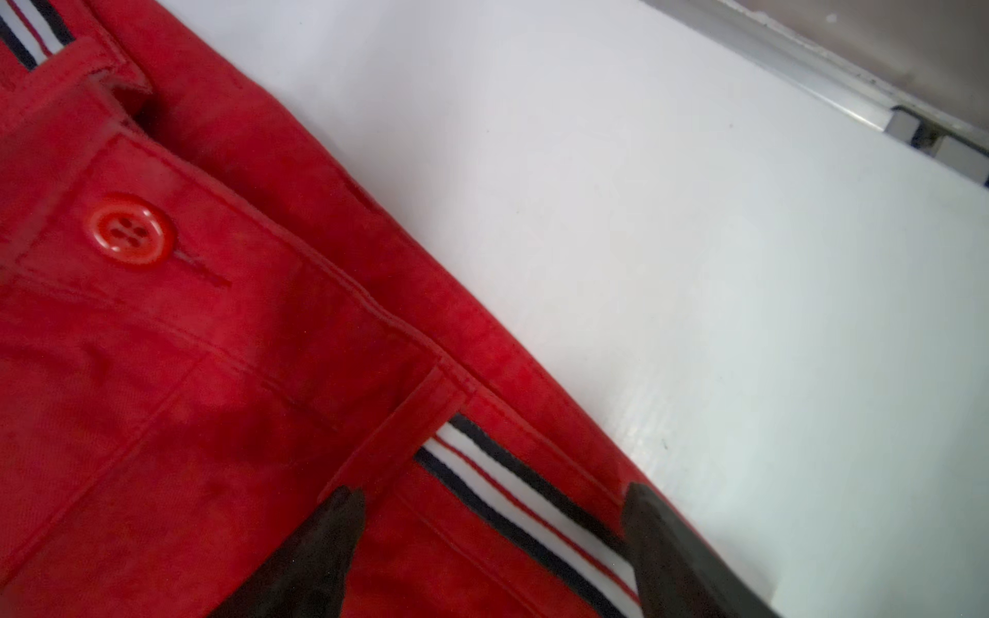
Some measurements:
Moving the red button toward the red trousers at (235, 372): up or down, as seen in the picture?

down

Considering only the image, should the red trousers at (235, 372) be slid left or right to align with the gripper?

right

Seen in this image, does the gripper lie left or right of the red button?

right

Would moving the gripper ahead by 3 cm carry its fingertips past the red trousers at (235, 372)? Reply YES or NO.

YES

